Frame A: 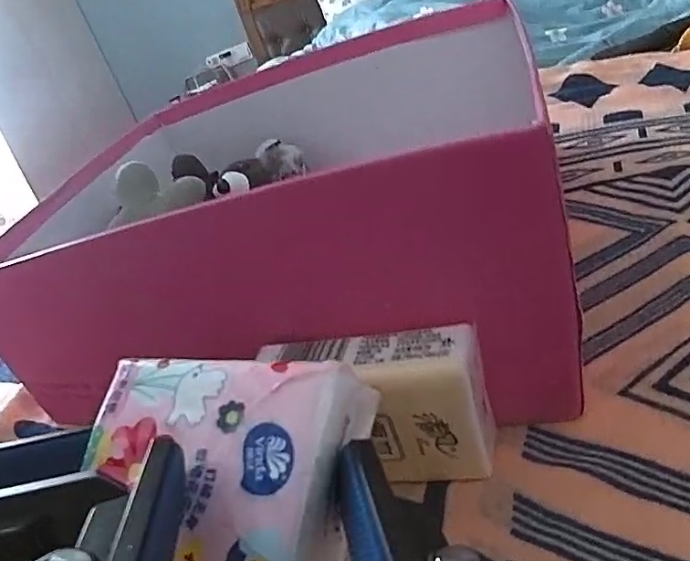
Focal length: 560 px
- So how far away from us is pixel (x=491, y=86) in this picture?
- 0.347 m
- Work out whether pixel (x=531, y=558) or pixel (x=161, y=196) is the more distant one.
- pixel (x=161, y=196)
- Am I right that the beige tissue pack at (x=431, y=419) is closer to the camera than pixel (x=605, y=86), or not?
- yep
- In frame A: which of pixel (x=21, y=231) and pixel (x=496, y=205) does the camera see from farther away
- pixel (x=21, y=231)
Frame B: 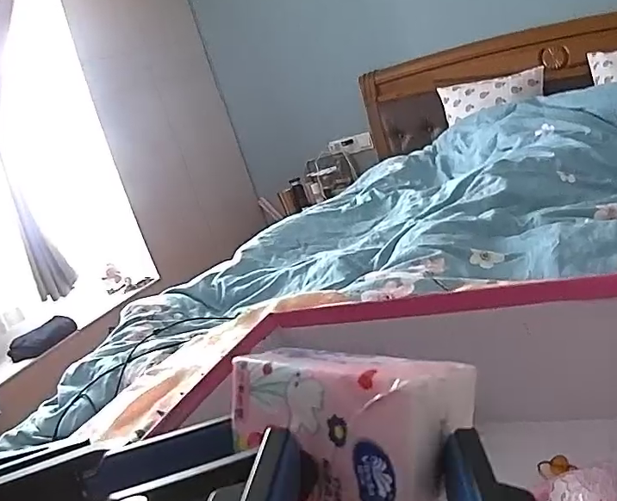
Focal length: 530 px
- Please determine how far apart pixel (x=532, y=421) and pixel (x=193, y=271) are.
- 2.566 m
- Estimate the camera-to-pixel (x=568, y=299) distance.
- 0.270 m
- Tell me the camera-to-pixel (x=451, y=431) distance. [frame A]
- 0.165 m
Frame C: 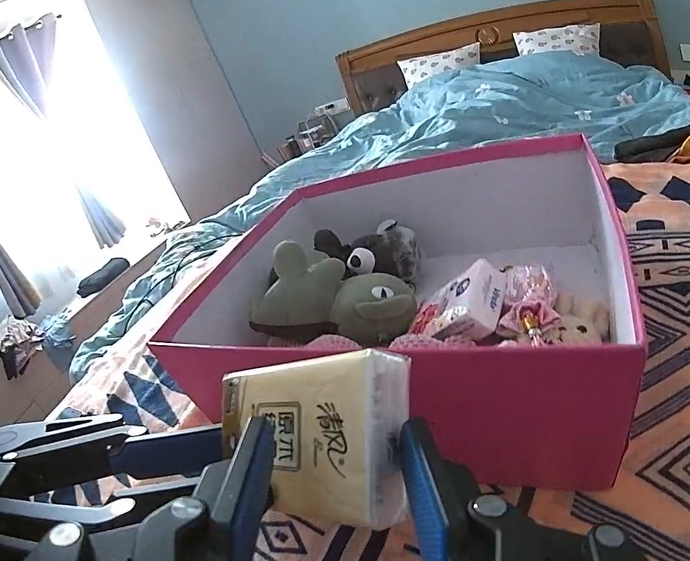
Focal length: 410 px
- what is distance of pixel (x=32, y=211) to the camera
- 1.941 m
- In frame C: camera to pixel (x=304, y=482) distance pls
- 0.117 m
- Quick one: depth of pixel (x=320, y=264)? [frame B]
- 1.189 m
